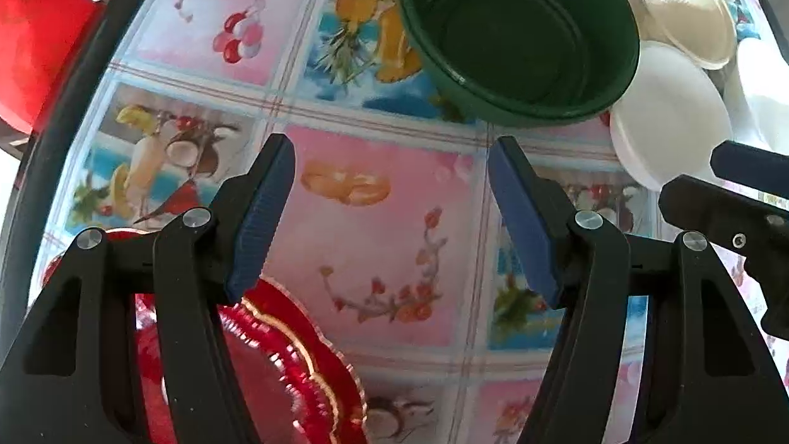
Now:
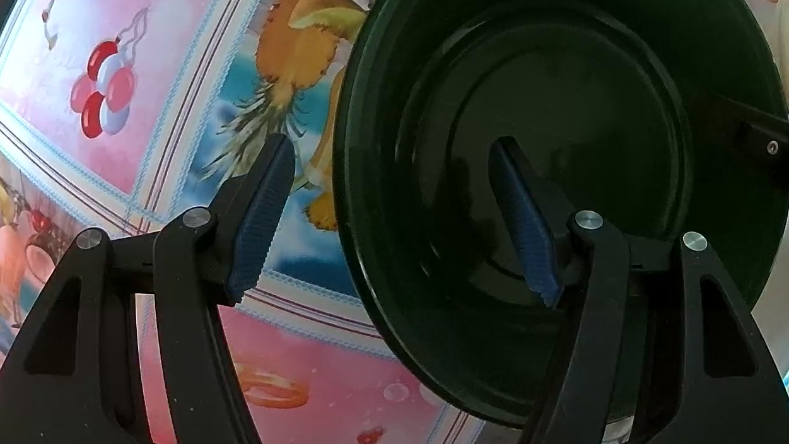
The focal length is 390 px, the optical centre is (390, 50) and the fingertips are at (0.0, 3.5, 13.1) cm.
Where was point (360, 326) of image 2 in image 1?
[414, 131]
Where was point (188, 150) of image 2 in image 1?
[303, 58]
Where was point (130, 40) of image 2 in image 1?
[255, 11]
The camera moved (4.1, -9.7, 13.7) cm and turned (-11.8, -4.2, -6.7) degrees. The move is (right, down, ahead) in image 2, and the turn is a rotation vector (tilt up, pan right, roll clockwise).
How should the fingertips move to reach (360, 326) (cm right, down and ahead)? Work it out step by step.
Match in image 1: (414, 131)
Lens distortion: too large to triangulate
Depth by eye ≈ 11.6 cm
Right of the camera ≈ -1.1 cm
Down from the camera ≈ 10.1 cm
Offset = (right, down, depth) − fingertips = (-1.1, 10.1, 11.6) − (0.0, 3.5, 13.1) = (-1.1, 6.6, -1.5) cm
Is that point where the fingertips would close? no
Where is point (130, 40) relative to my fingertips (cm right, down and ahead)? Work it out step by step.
Match in image 1: (255, 11)
Lens distortion: too large to triangulate
Depth by eye ≈ 14.9 cm
Right of the camera ≈ -11.8 cm
Down from the camera ≈ -0.5 cm
Offset = (right, down, depth) − fingertips = (-11.8, -0.5, 14.9) − (0.0, 3.5, 13.1) = (-11.8, -4.0, 1.8) cm
Is that point where the fingertips would close? no
